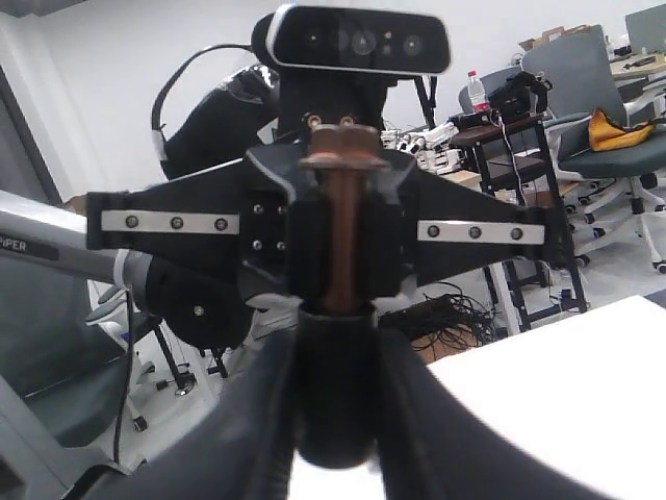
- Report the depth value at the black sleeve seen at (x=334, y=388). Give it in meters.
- Its depth is about 0.105 m.
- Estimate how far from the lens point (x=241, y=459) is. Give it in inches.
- It's 2.7 in away.
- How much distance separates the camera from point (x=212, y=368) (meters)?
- 2.785 m or so.
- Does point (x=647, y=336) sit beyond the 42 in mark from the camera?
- No.
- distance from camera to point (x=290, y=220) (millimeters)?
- The camera is 108 mm from point (x=290, y=220).
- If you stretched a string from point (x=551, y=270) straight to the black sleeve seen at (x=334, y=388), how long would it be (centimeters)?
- I get 255.8 cm.
